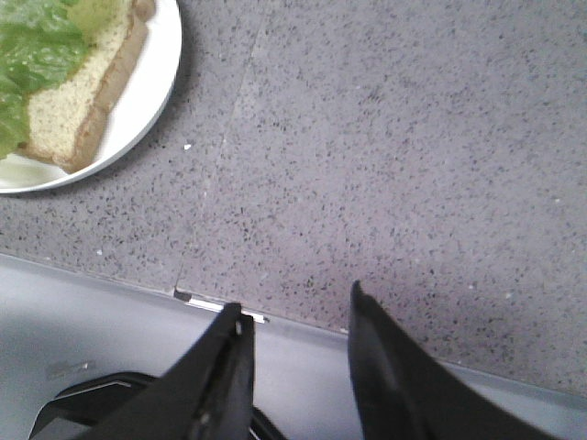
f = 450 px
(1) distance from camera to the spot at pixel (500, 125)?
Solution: 28 centimetres
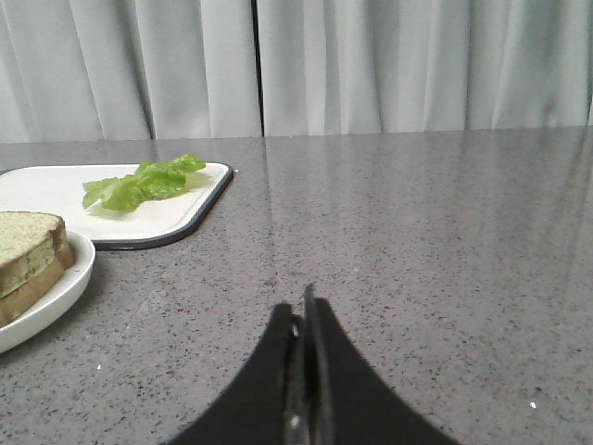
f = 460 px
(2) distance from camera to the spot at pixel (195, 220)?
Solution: 43 centimetres
